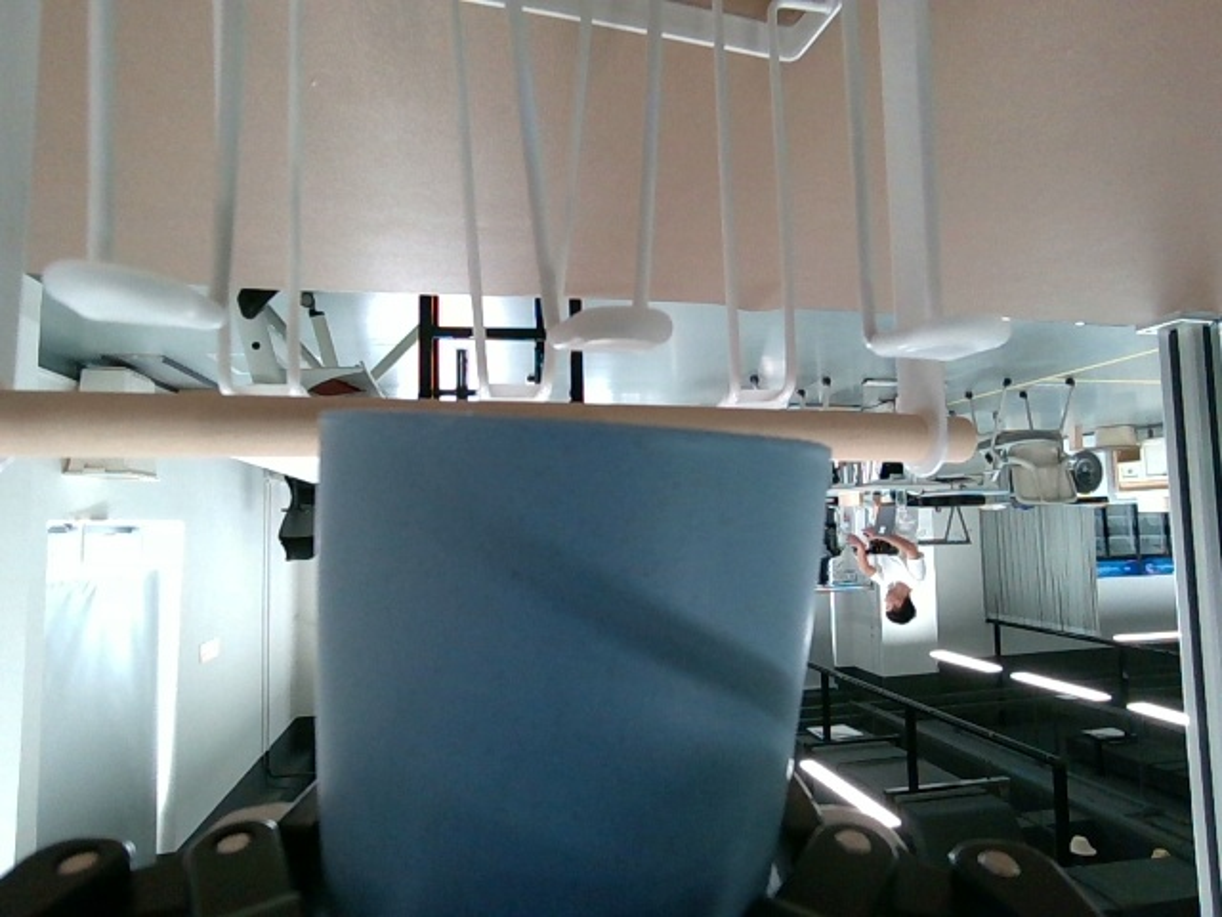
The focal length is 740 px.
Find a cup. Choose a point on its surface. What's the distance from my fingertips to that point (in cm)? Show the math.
Where the fingertips would meet: at (570, 746), depth ≈ 16.4 cm
Cup: at (564, 660), depth ≈ 8.9 cm
Ahead = object depth − fingertip depth = 8.9 − 16.4 = -7.5 cm
Right of the fingertips ≈ 0.4 cm
Down from the fingertips ≈ -3.9 cm
Straight-line distance = √(ahead² + right² + down²) = √((-7.5)² + 0.4² + (-3.9)²) = 8.5 cm
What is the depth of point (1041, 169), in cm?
40.3
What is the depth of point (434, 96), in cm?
32.5
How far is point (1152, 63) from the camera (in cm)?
31.2
